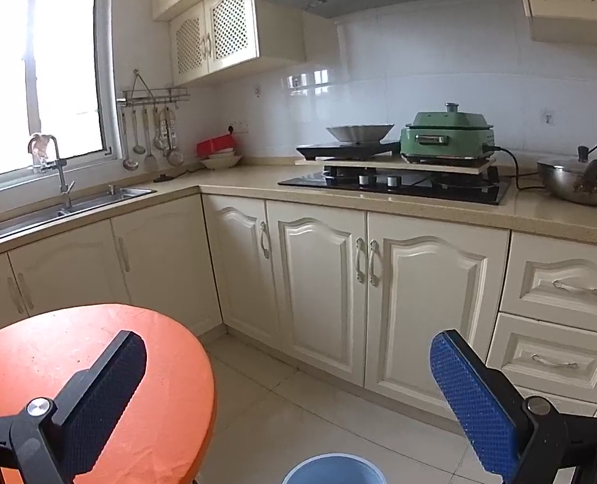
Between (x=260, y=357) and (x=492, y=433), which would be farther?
(x=260, y=357)

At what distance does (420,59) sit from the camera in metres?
1.180

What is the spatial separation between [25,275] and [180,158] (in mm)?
1190

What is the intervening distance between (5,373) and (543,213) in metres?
1.152

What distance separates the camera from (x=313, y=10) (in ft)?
4.105

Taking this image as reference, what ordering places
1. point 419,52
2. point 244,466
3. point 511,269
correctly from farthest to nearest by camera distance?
point 419,52 > point 244,466 > point 511,269

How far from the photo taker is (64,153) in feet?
4.846

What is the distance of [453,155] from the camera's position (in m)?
0.902

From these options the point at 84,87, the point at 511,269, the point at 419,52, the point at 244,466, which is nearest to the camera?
the point at 511,269

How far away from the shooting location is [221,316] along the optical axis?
5.477ft

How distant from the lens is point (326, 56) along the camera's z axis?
56.87 inches

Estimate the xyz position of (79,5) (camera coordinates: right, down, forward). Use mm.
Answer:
(-1225, -1331, 1291)

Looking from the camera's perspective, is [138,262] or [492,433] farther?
[138,262]

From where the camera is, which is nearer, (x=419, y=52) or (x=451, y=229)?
(x=451, y=229)

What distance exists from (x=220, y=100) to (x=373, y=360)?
174.2cm

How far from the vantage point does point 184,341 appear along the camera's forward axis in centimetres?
49.4

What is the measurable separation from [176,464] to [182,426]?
5.4 cm

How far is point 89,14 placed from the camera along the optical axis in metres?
1.359

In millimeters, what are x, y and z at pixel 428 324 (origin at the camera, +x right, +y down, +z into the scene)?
(376, 241, 928)

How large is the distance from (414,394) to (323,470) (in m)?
0.450

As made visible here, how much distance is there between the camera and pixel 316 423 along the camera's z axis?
1122 mm

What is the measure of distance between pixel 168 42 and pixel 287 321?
172.8 cm

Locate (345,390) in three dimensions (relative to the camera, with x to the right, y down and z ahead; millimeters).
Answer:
(190, 587, 1261)
